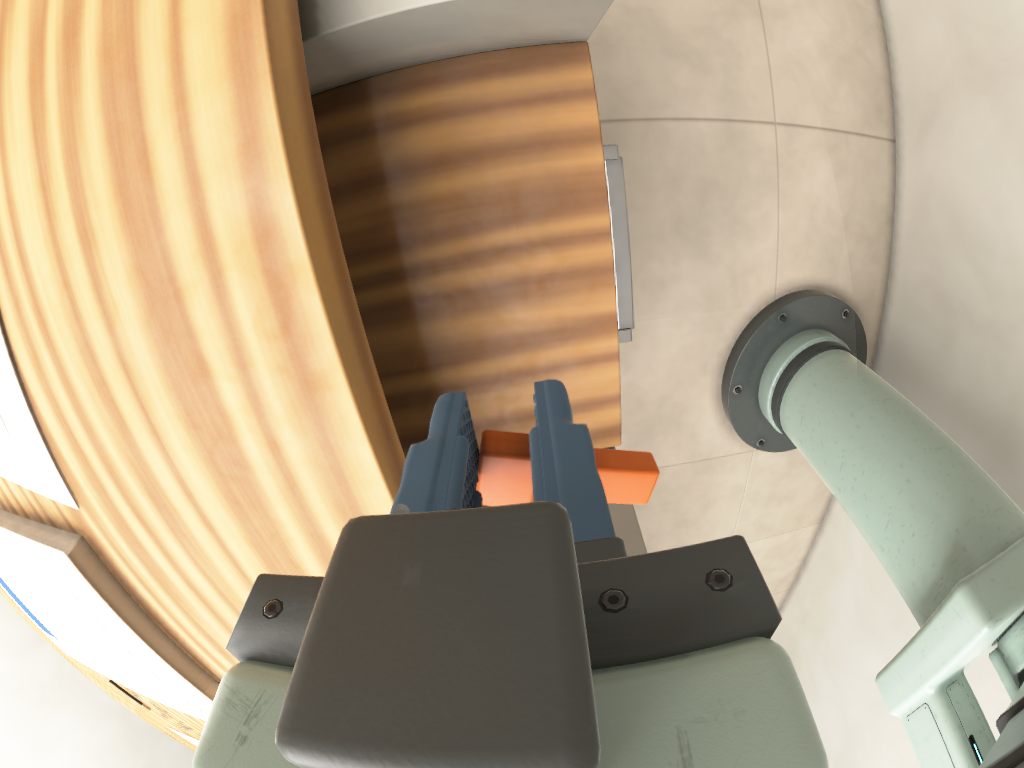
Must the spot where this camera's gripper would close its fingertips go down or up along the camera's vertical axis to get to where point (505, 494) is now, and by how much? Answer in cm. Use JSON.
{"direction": "down", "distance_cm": 2.8}

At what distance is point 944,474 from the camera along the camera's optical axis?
0.46m

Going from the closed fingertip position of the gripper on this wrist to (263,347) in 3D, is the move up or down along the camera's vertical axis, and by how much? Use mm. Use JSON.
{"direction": "up", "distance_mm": 31}

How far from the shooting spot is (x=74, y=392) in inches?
8.07

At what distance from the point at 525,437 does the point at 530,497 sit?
22mm

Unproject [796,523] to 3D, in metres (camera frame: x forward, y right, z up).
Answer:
(1.339, 1.057, -0.518)

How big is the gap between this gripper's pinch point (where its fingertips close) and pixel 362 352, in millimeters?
106

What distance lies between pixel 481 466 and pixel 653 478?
0.07m

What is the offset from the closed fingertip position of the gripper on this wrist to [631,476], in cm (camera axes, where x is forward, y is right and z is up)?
(-0.1, 4.7, -2.2)

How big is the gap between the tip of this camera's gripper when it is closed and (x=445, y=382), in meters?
0.28

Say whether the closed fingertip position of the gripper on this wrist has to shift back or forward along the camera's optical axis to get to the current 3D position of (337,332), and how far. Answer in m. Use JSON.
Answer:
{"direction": "forward", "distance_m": 0.038}

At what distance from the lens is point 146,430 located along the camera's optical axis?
0.22 m

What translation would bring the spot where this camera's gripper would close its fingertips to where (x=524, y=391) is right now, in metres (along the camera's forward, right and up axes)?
(0.276, 0.015, 0.005)

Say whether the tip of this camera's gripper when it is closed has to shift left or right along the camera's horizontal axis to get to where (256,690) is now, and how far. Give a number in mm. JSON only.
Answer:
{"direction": "left", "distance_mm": 38}

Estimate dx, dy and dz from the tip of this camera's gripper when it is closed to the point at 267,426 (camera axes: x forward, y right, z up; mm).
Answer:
(57, -132, -11)

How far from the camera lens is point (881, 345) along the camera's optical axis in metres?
0.97

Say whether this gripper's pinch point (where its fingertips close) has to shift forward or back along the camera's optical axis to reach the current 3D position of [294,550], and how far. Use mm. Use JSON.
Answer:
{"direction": "forward", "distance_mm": 107}

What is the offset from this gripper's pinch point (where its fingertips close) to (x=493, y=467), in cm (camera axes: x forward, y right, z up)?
(-0.6, -0.4, -1.7)

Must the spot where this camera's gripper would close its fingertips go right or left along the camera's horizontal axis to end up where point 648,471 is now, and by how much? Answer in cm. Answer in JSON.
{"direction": "right", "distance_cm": 5.4}
